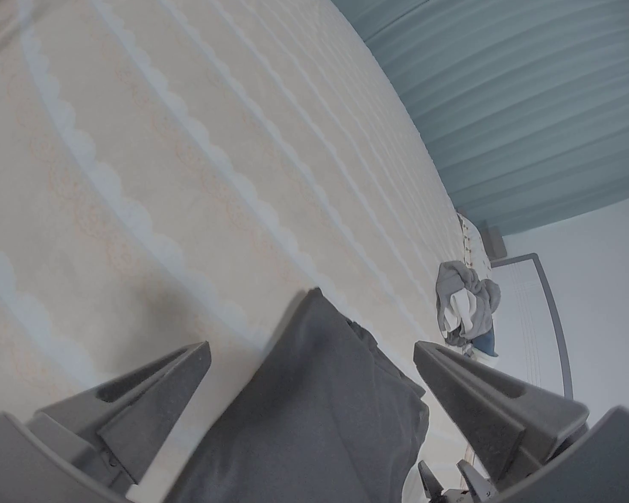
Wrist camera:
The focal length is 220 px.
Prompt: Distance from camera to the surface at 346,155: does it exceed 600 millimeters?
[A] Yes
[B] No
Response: B

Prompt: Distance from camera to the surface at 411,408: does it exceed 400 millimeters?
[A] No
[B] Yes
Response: A

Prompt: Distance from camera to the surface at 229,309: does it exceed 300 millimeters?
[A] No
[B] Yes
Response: A

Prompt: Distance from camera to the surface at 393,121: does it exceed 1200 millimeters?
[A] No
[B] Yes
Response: A

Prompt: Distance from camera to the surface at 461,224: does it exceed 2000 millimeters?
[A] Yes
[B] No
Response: B

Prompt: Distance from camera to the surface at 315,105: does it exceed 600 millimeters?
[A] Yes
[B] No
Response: B

